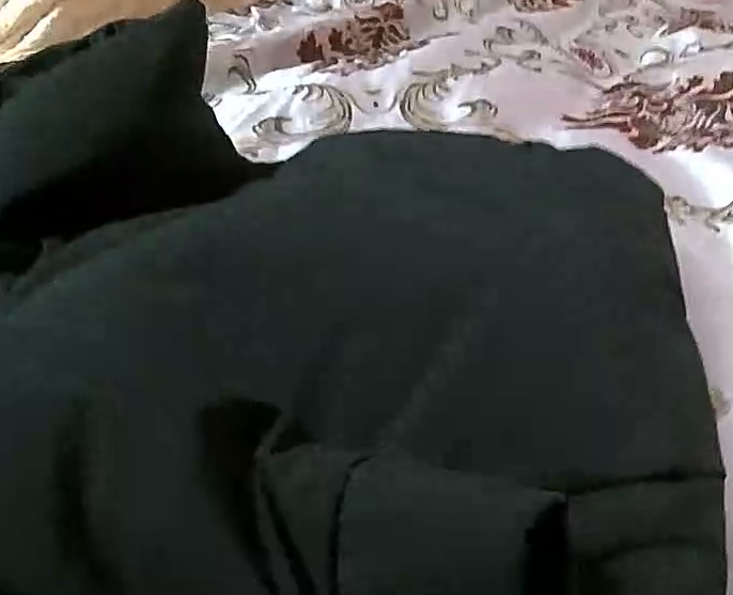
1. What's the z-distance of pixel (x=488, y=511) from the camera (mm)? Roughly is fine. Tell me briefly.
The depth is 104 millimetres.
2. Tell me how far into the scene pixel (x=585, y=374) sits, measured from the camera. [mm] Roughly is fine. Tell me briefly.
142 millimetres or so.
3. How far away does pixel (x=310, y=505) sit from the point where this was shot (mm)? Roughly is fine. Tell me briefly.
Depth: 109 millimetres.
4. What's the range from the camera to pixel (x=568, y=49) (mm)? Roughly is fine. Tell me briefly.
Maybe 536 millimetres.
